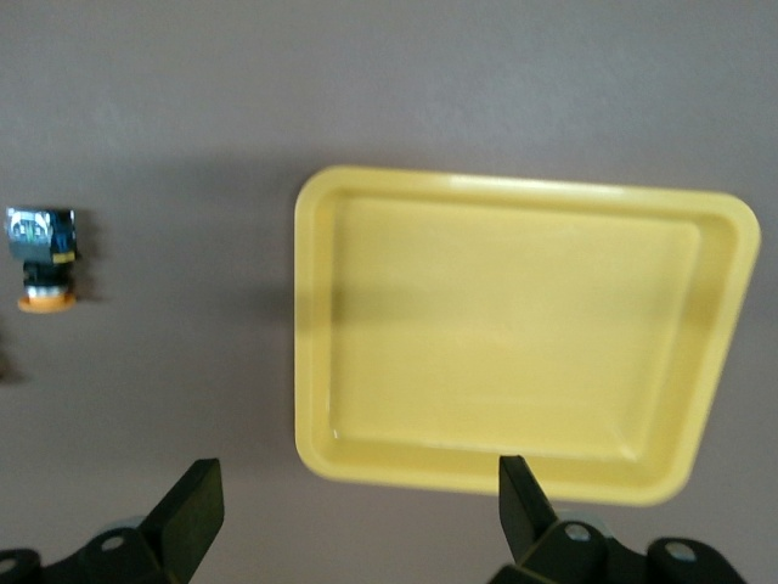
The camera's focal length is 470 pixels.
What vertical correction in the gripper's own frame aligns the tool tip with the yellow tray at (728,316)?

For the arm to point straight at the yellow tray at (728,316), its up/down shift in the gripper frame is 2.1cm up.

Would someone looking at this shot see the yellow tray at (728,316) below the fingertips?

No.

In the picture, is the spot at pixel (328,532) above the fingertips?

No.

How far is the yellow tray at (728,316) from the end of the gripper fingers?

Right now, the yellow tray at (728,316) is 32.2cm from the gripper tips.

